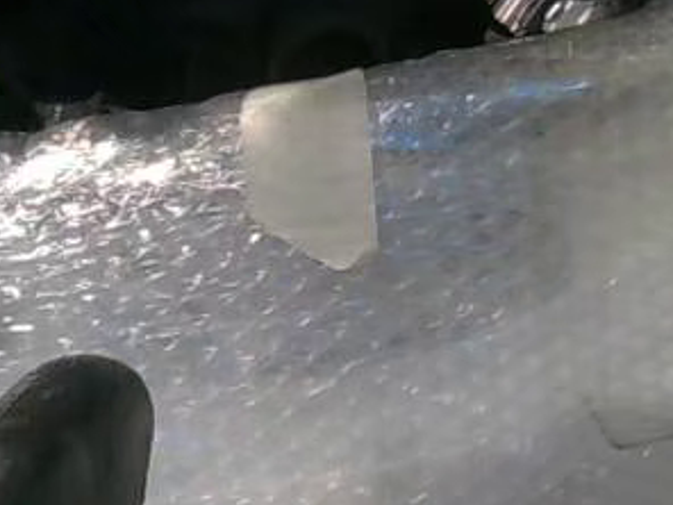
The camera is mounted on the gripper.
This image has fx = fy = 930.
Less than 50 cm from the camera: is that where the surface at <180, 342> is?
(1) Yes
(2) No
1
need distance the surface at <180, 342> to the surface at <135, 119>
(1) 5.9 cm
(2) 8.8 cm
1
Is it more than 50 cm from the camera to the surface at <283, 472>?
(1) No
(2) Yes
1
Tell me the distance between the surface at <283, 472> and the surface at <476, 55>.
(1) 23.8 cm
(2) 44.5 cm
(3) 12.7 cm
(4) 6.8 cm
3
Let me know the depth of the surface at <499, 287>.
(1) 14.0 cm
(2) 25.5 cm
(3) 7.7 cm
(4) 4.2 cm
2
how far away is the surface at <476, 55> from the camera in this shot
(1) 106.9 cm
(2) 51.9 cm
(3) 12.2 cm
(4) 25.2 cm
4
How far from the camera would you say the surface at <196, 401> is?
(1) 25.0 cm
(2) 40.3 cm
1
